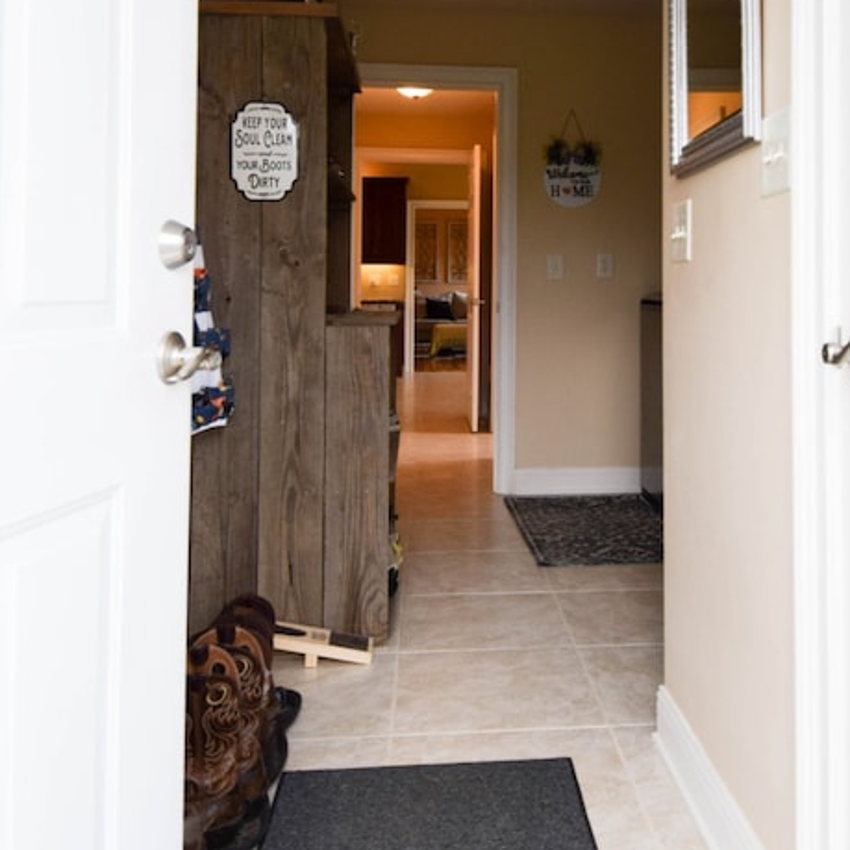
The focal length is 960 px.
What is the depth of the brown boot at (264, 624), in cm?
216.4
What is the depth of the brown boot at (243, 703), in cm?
187.3
